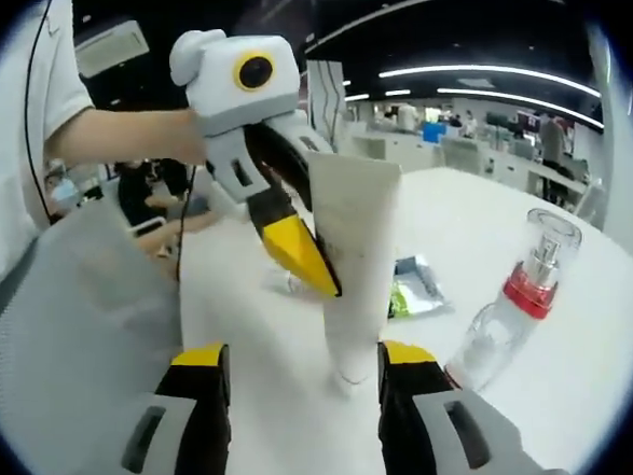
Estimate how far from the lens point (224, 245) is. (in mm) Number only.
449
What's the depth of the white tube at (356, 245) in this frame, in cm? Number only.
10.2
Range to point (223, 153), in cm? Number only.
13.4
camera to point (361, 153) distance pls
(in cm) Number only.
334.6
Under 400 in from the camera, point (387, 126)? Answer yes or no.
Yes
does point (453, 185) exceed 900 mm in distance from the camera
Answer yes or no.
No
